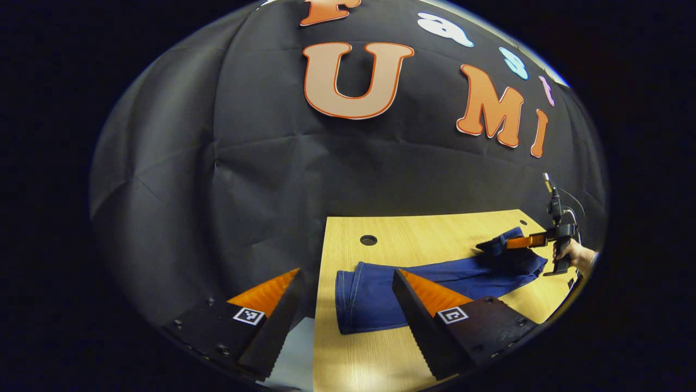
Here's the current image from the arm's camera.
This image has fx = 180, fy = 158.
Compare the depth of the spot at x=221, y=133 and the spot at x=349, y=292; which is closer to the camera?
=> The spot at x=349, y=292.
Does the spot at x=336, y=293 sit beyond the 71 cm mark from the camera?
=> No.
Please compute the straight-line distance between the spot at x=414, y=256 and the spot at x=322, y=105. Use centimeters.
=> 58.6 cm.
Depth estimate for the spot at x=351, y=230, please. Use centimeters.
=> 60.3 cm.
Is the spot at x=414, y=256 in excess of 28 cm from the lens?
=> Yes.
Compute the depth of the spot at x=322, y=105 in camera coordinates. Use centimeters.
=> 45.7 cm.
